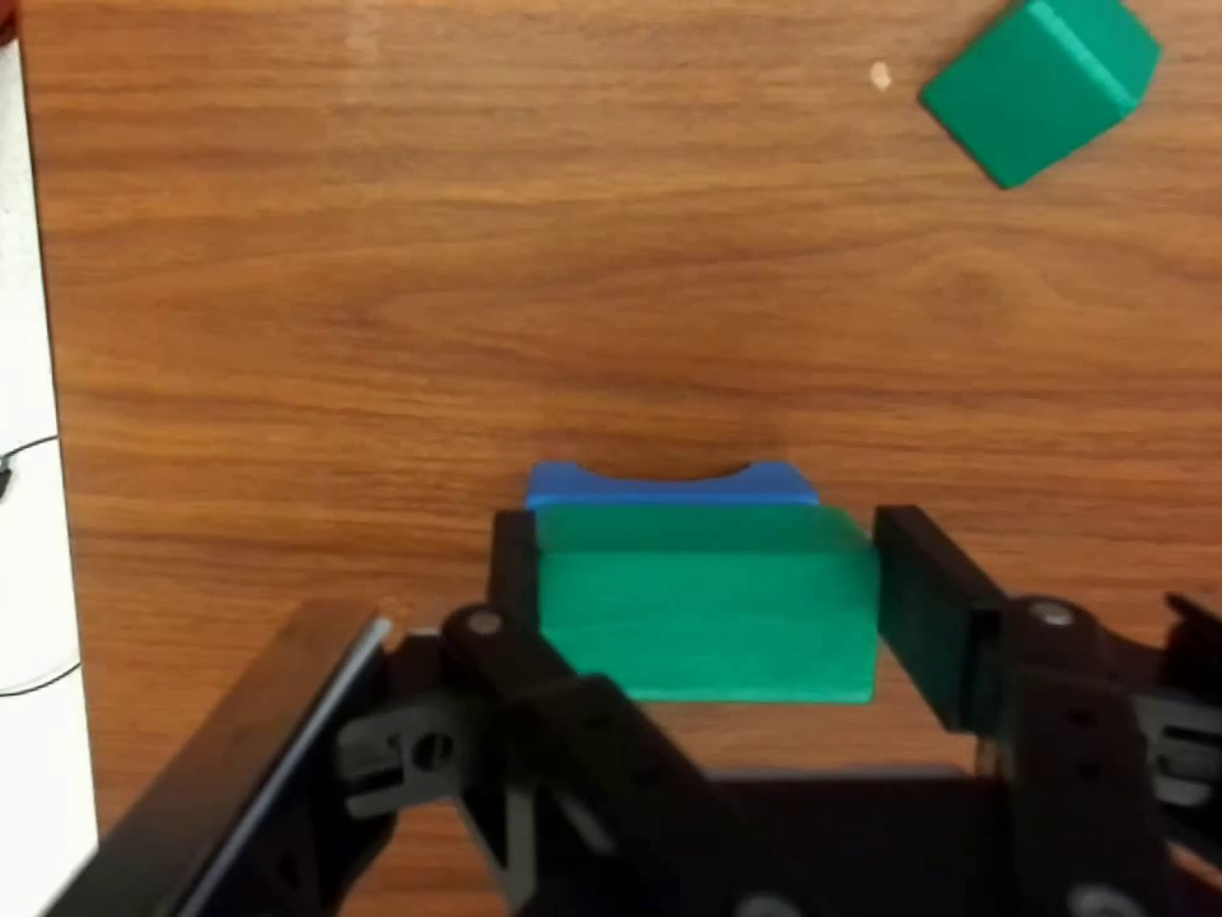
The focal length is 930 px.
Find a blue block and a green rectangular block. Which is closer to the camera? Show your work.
Blue block: pixel (672, 489), depth ≈ 19.6 cm
Green rectangular block: pixel (710, 611), depth ≈ 16.4 cm
Compare the depths: 16.4 < 19.6
Answer: green rectangular block
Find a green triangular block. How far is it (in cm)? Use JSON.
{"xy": [1040, 91], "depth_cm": 18.0}
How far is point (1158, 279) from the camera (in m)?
0.20
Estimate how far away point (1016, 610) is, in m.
0.12
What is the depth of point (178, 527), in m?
0.23
